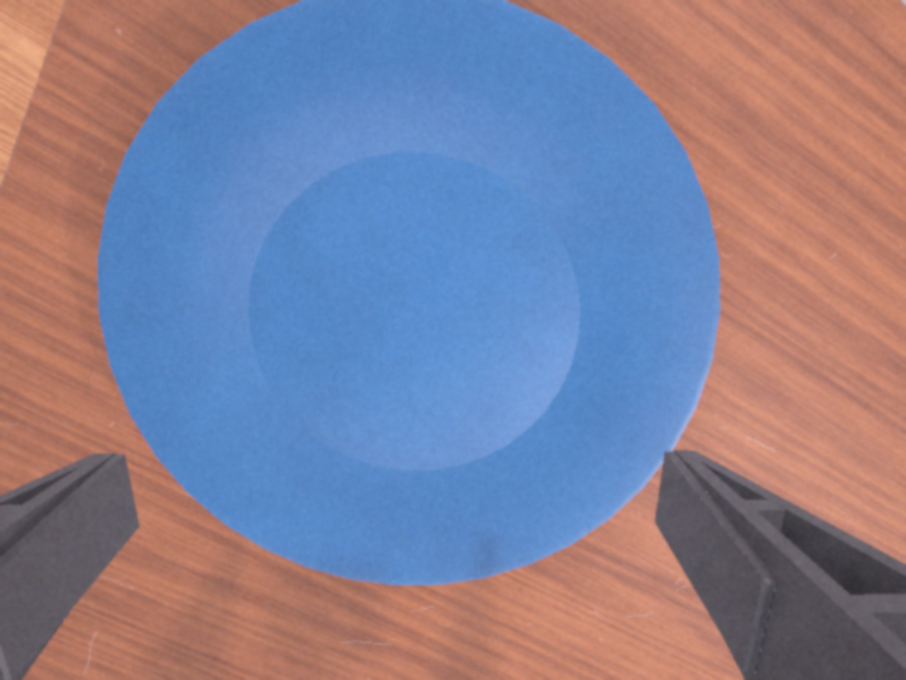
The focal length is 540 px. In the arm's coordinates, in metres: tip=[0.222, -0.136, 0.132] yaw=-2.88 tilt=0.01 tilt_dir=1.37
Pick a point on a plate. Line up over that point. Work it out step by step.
Plate: at (408, 286)
Going straight down, the gripper lands at: (422, 311)
Offset right in the picture: about -0.006 m
Offset up in the picture: about 0.012 m
Picture right, in the arm's axes = (cos(yaw), sin(yaw)) = (cos(-2.88), sin(-2.88)) = (-0.966, -0.259)
Picture up, in the arm's axes = (-sin(yaw), cos(yaw)) = (0.259, -0.966)
Move = offset right * picture right + offset up * picture up = -0.006 * (-0.966, -0.259) + 0.012 * (0.259, -0.966) = (0.009, -0.010) m
New position = tip + move = (0.222, -0.136) + (0.009, -0.010) = (0.231, -0.146) m
Length of the move = sqrt(0.009^2 + (-0.010)^2) = 0.013 m
Lined up before moving (within 0.02 m)? 0.013 < 0.02, so yes
